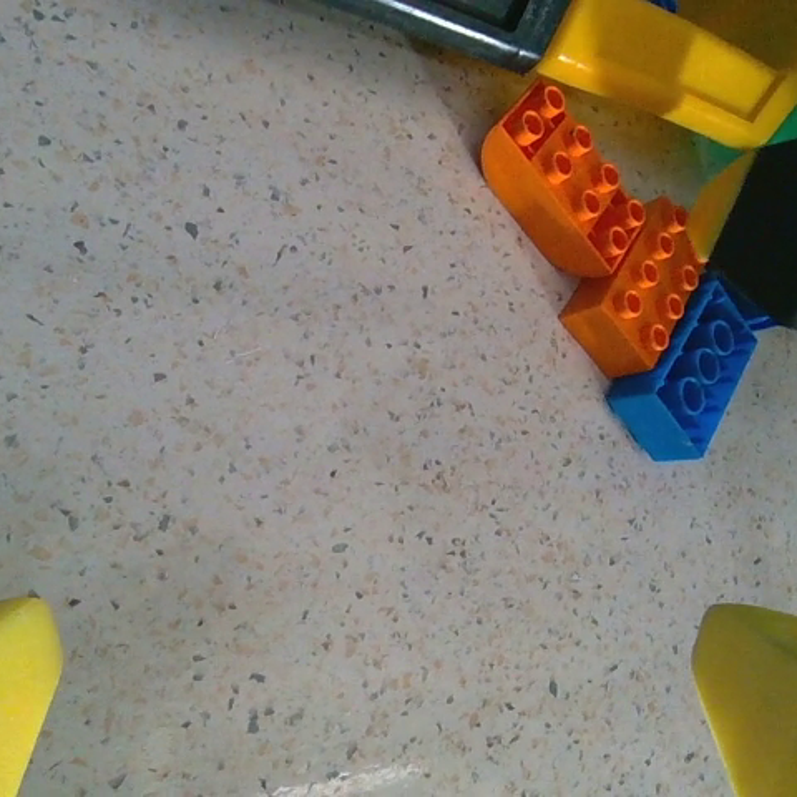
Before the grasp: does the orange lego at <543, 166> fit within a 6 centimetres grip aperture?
yep
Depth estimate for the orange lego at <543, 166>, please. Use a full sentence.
The depth at the orange lego at <543, 166> is 20.7 centimetres.
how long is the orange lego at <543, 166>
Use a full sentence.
End to end, the orange lego at <543, 166> spans about 6.3 centimetres.
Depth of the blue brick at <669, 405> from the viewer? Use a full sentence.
In this image, the depth of the blue brick at <669, 405> is roughly 22.4 centimetres.
